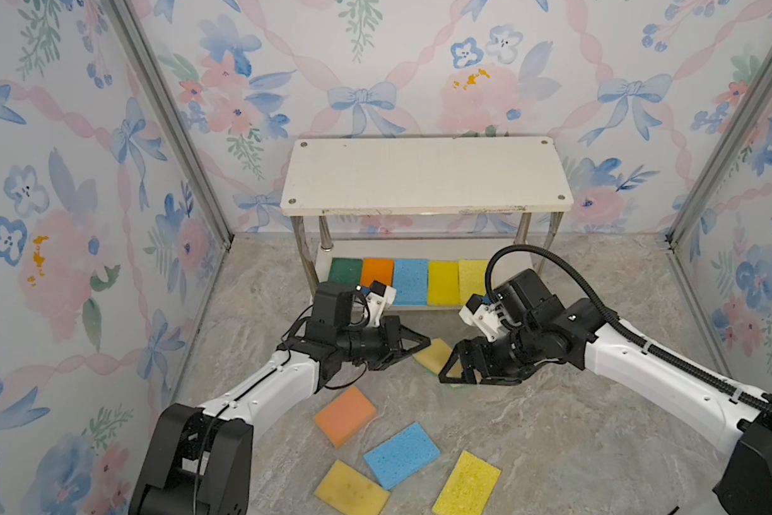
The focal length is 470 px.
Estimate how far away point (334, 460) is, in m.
0.858
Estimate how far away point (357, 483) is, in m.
0.827
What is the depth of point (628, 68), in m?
0.937
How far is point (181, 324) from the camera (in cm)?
106.6
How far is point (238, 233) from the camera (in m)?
1.263
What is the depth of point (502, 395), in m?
0.954
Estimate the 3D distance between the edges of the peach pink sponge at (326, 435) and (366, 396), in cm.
10.3
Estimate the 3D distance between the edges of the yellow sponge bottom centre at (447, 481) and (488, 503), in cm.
7.9
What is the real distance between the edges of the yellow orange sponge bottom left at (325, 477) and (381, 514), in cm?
11.8
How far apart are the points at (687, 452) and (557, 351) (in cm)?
48.9
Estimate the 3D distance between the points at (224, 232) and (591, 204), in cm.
95.1
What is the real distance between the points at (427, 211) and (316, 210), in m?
0.187
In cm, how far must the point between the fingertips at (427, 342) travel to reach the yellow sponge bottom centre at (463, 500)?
27.9
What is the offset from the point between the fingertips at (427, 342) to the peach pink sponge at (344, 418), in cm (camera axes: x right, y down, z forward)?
-16.0, 15.4, 6.6
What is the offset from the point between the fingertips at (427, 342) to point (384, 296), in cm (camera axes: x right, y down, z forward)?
-7.5, -8.3, -1.7
